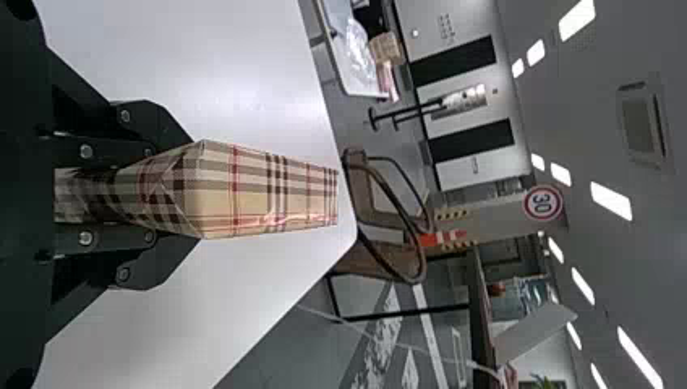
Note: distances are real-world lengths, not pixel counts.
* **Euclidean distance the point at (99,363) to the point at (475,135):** 10.66 meters.
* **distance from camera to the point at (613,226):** 4.85 meters.
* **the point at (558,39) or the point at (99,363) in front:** The point at (99,363).
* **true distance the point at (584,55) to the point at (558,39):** 1.01 meters.
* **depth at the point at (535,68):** 6.96 meters.
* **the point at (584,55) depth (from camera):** 4.53 meters.
